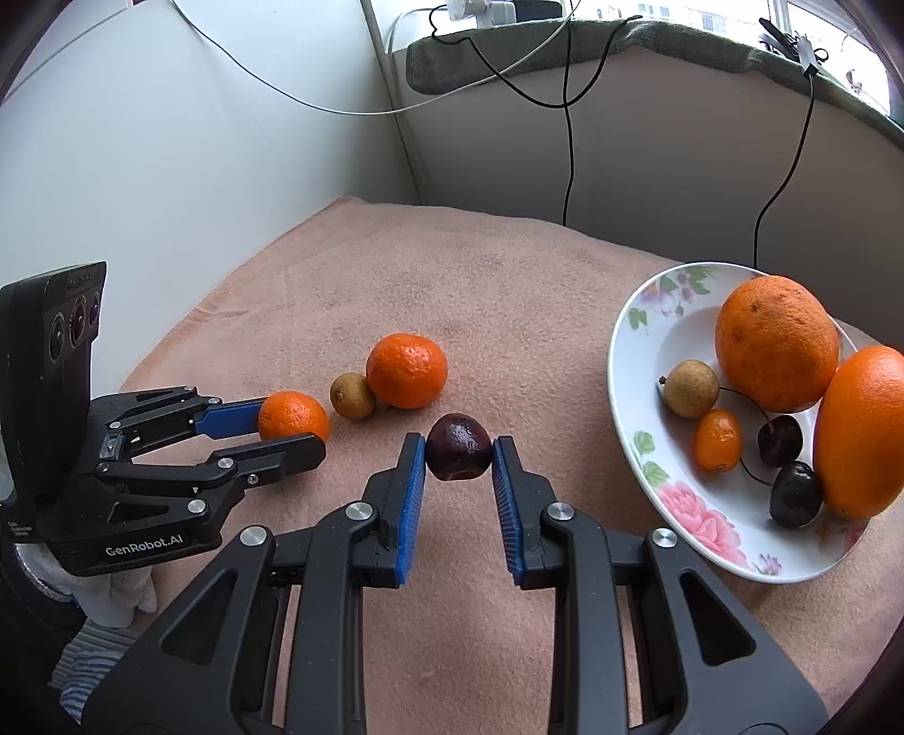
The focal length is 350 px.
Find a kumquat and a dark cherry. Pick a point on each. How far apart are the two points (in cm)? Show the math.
Kumquat: at (718, 440), depth ≈ 10.8 cm
Dark cherry: at (458, 447), depth ≈ 11.7 cm
Gap in the image plane ≈ 10.6 cm
Depth gap = 11.7 - 10.8 = 0.9 cm
Straight-line distance = √(gap in the image plane² + depth gap²) = √(10.6² + 0.9²) = 10.6 cm
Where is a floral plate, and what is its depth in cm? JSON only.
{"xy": [639, 362], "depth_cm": 14.2}
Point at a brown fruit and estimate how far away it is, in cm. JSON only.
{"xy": [691, 389], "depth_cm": 12.3}
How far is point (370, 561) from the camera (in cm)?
6.6
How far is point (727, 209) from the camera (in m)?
0.254
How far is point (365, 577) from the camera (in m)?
0.065
